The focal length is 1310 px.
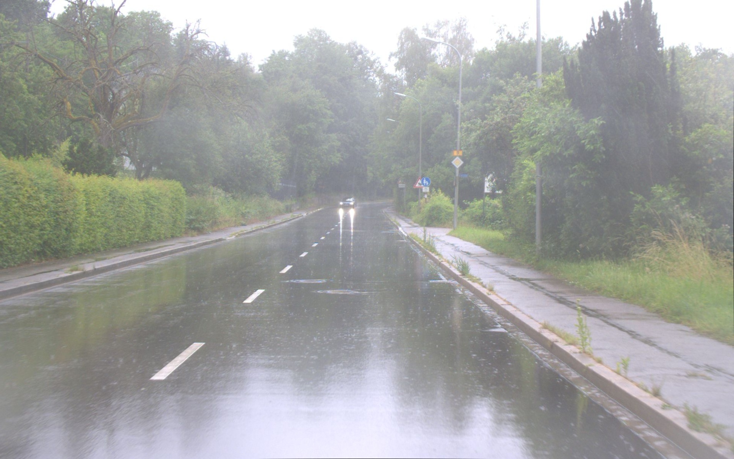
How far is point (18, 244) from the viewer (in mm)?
26915

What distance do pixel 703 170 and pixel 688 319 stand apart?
10267mm

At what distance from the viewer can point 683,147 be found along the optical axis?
84.8 feet

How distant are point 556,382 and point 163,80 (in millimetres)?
42905

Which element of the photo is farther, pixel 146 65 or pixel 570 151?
pixel 146 65

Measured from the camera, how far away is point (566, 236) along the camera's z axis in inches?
1215

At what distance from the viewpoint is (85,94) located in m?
57.0

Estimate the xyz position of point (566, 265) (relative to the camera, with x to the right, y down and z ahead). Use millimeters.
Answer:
(4158, 824, 27002)

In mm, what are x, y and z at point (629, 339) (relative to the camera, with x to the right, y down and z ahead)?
(2830, 1216, 14014)

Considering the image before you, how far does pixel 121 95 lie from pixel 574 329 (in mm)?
47721

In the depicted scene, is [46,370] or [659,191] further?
[46,370]

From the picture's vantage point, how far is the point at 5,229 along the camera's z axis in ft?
84.8

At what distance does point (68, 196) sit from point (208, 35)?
32835 millimetres

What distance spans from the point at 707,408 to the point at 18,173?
2028cm

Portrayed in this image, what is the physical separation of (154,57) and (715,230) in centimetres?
4018

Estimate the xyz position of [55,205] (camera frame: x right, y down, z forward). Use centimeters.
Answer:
(-703, -44, 2978)

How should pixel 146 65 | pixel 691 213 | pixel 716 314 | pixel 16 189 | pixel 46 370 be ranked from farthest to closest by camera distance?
pixel 146 65, pixel 46 370, pixel 16 189, pixel 691 213, pixel 716 314

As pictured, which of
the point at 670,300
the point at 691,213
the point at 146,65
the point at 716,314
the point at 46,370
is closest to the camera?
the point at 716,314

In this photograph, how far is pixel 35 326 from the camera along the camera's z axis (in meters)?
28.2

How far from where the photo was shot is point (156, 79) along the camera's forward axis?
62.4m

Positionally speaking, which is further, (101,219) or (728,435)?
(101,219)

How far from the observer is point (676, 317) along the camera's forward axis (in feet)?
54.8

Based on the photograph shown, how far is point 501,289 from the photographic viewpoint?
21597mm
